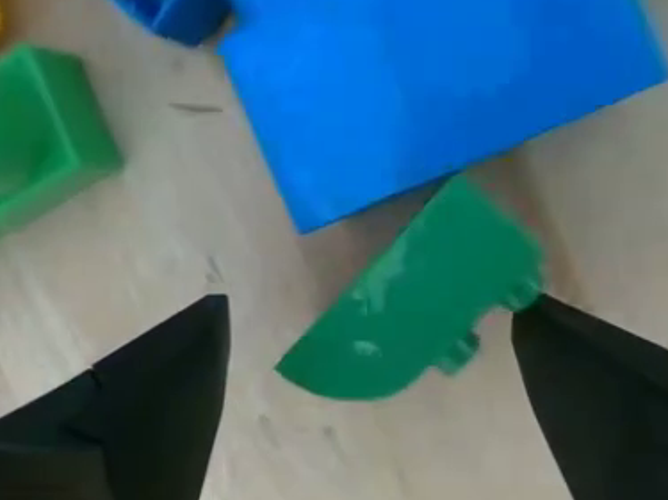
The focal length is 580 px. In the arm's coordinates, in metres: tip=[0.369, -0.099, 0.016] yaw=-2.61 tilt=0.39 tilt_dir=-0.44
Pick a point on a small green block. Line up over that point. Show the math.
Small green block: at (408, 298)
Going straight down, the gripper lands at: (367, 311)
Gap right in the picture: about 0.007 m
Gap up in the picture: about 0.003 m
Picture right, in the arm's axes = (cos(yaw), sin(yaw)) = (cos(-2.61), sin(-2.61)) = (-0.862, -0.507)
Picture up, in the arm's axes = (-sin(yaw), cos(yaw)) = (0.507, -0.862)
Move = gap right * picture right + gap up * picture up = 0.007 * (-0.862, -0.507) + 0.003 * (0.507, -0.862) = (-0.005, -0.006) m
Goal = tip + move = (0.369, -0.099) + (-0.005, -0.006) = (0.364, -0.105) m
Length of the move = sqrt((-0.005)^2 + (-0.006)^2) = 0.008 m
Lined up before moving (within 0.02 m)? 0.008 < 0.02, so yes
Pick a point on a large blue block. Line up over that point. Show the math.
Large blue block: at (442, 54)
Going straight down, the gripper lands at: (367, 311)
Gap right in the picture: about 0.014 m
Gap up in the picture: about 0.045 m
Picture right, in the arm's axes = (cos(yaw), sin(yaw)) = (cos(-2.61), sin(-2.61)) = (-0.862, -0.507)
Picture up, in the arm's axes = (-sin(yaw), cos(yaw)) = (0.507, -0.862)
Move = gap right * picture right + gap up * picture up = 0.014 * (-0.862, -0.507) + 0.045 * (0.507, -0.862) = (0.011, -0.046) m
Goal = tip + move = (0.369, -0.099) + (0.011, -0.046) = (0.380, -0.145) m
Length of the move = sqrt(0.011^2 + (-0.046)^2) = 0.047 m
Lined up before moving (within 0.02 m)? 0.047 >= 0.02, so no
